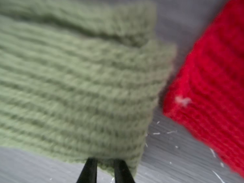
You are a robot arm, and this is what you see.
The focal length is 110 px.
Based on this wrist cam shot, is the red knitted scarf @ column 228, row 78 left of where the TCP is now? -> No
